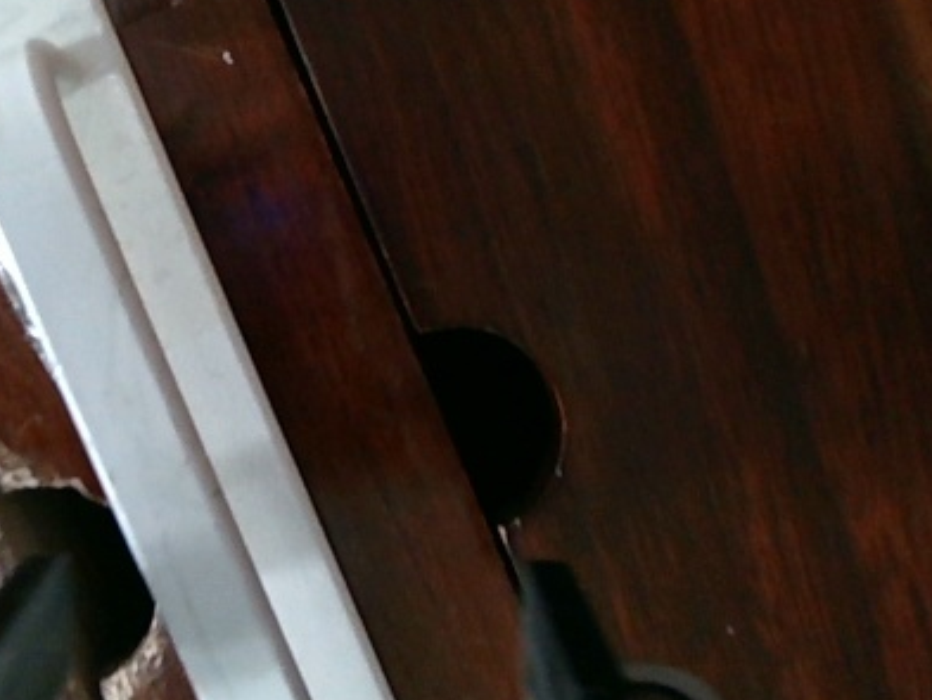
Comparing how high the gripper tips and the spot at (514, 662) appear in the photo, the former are higher.
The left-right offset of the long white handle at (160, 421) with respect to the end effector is 1.8 cm to the left.
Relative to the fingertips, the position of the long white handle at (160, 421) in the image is higher.
